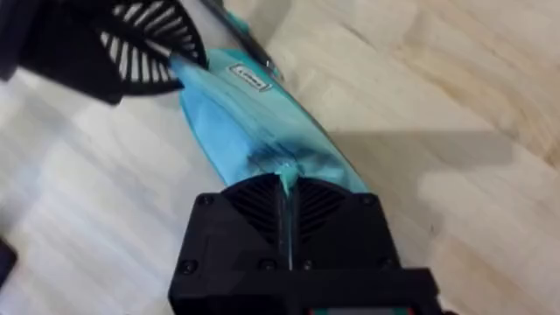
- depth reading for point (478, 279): 26.7 cm.
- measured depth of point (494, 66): 26.2 cm.
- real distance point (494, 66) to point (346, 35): 12.4 cm.
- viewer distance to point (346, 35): 28.1 cm.
